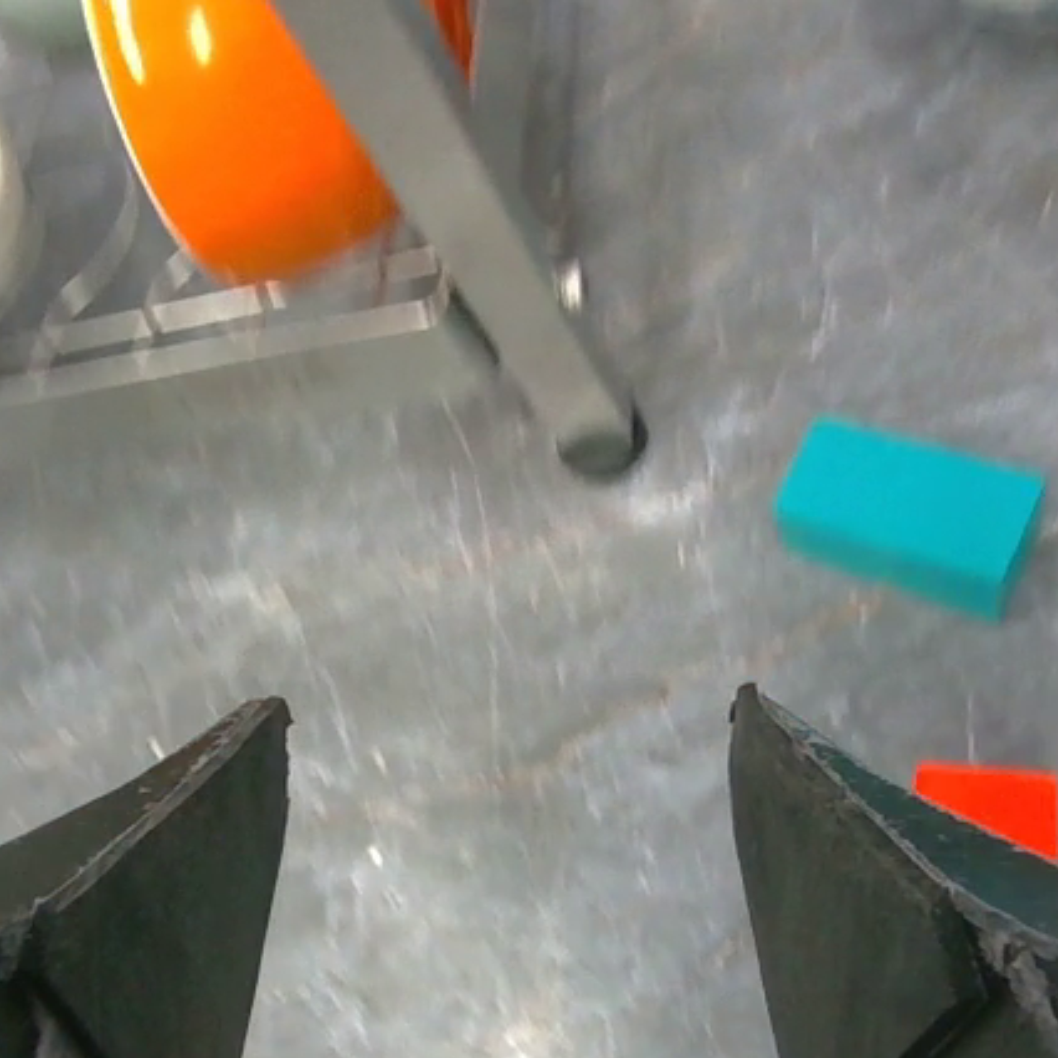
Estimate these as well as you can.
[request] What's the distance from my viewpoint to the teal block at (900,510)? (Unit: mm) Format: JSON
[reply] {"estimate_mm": 222}
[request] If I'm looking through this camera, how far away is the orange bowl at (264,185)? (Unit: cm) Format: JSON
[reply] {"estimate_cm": 23.0}
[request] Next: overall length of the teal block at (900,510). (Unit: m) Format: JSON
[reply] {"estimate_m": 0.051}
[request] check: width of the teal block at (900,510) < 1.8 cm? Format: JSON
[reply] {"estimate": false}
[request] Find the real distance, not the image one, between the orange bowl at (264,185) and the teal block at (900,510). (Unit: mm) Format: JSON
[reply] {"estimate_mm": 152}
